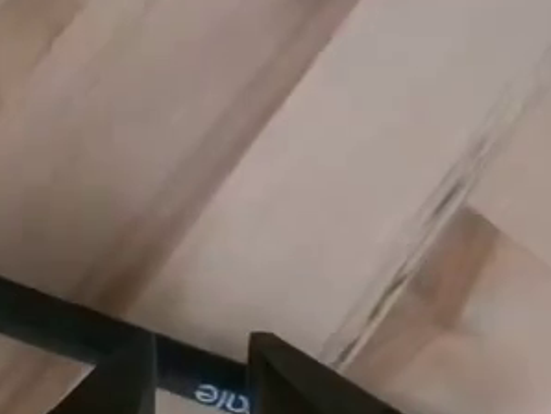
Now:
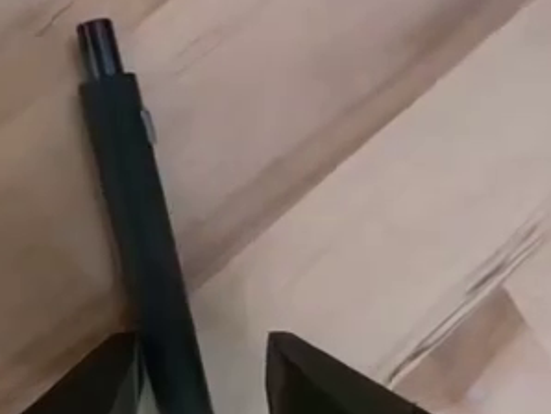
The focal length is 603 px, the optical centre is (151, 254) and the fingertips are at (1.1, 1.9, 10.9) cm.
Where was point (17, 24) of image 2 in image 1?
out of view
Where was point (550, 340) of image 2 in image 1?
[535, 246]
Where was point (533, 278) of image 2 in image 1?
[497, 188]
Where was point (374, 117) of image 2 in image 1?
[284, 77]
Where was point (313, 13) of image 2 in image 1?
[199, 2]
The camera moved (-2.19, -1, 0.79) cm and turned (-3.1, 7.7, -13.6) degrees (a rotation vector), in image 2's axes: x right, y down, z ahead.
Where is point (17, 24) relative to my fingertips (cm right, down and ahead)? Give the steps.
Match in image 1: out of view, so can't triangulate
Depth by eye ~ 9.1 cm
Right of the camera = (x - centre x) * depth / focal length = (17 - 151) * 9.1 / 603 = -2.0 cm
Down from the camera = (y - centre y) * depth / focal length = (24 - 254) * 9.1 / 603 = -3.5 cm
Offset = (right, down, depth) - fingertips = (-2.0, -3.5, 9.1) - (1.1, 1.9, 10.9) = (-3.1, -5.4, -1.8) cm
Between the fingers? no
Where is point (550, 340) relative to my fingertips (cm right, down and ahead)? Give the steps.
Match in image 1: (535, 246)
Lens distortion: small
Without the rotation = (535, 246) rotated by (3.1, -7.7, 13.6) degrees = (425, 290)
Shift in x = 425 - 550 = -125 px
Pixels from centre = 425 - 151 = 274 px
Depth = (focal length * move right - pixels from centre * move ahead) / shift = (603 * (-2.19) - 274 * 0.79) / (-125) = (-1320.57 - 216.46) / (-125) = -1537.03 / (-125) = 12.3 cm
Right of the camera = (x - centre x) * depth / focal length = (550 - 151) * 12.3 / 603 = 8.1 cm
Down from the camera = (y - centre y) * depth / focal length = (340 - 254) * 12.3 / 603 = 1.8 cm
Offset = (right, down, depth) - fingertips = (8.1, 1.8, 12.3) - (1.1, 1.9, 10.9) = (7.0, -0.1, 1.4) cm
Between the fingers? no
